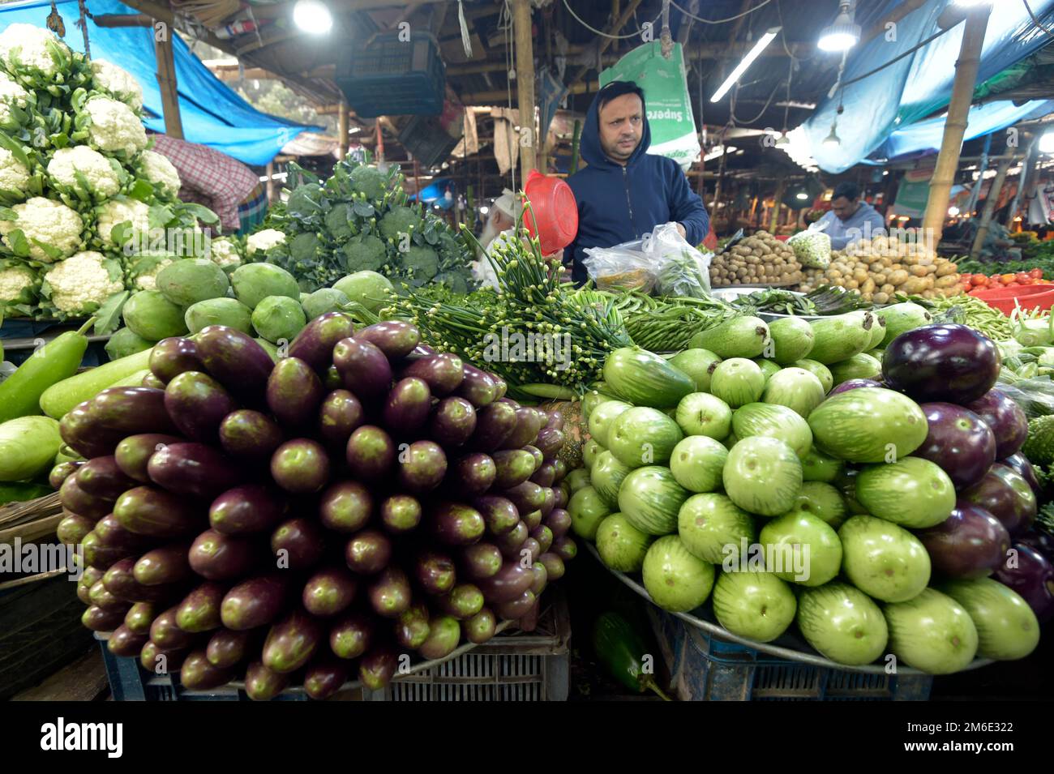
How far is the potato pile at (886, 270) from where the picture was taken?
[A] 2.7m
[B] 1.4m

[A]

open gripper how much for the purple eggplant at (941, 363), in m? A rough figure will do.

0.1m

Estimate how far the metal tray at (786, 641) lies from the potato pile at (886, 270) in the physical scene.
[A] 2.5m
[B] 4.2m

[A]

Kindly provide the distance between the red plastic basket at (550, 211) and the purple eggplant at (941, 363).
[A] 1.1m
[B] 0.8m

[A]

